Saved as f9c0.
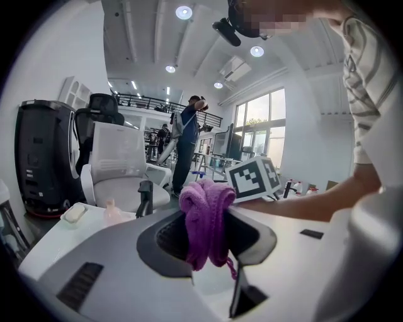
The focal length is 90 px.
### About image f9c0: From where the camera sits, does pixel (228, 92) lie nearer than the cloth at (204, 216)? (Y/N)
N

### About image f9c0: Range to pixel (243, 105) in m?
5.08

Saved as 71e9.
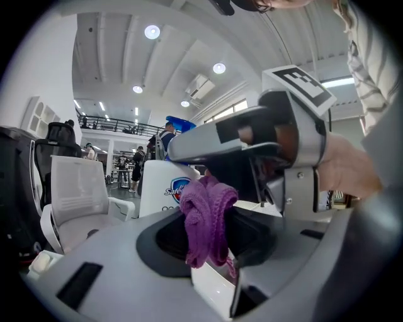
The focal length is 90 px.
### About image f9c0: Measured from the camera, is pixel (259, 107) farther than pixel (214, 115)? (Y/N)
N

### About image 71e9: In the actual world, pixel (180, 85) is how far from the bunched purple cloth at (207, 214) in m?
6.26

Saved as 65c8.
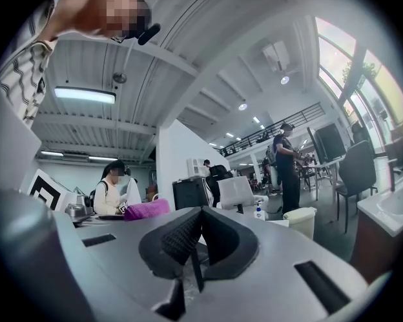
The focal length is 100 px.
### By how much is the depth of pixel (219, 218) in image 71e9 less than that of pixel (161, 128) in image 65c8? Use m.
2.04

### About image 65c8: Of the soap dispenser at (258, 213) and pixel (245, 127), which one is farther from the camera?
pixel (245, 127)

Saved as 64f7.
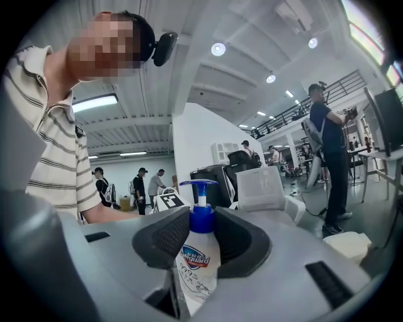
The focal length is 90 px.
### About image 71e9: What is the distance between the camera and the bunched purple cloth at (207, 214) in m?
0.06

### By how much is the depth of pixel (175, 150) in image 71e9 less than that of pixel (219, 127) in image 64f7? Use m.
3.20

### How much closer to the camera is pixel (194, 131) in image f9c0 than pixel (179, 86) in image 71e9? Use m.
3.18

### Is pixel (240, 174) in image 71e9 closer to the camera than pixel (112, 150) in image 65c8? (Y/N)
Y

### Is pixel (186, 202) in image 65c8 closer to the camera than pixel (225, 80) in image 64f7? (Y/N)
Y

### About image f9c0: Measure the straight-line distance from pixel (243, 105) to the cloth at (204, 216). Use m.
6.54

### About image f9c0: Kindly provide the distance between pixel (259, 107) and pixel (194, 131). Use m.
4.70

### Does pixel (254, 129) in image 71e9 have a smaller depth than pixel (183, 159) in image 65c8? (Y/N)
Y

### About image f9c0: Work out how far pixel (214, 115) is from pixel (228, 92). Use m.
1.86

